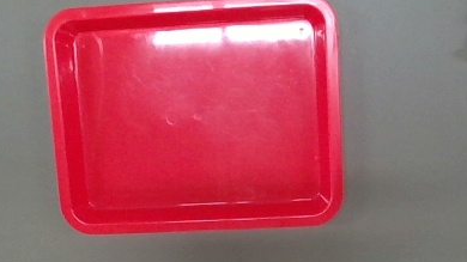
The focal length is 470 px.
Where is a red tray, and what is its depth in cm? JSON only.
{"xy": [194, 4], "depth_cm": 52.9}
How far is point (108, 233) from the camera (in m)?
0.568
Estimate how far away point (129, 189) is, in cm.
58.6
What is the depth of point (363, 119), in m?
0.557
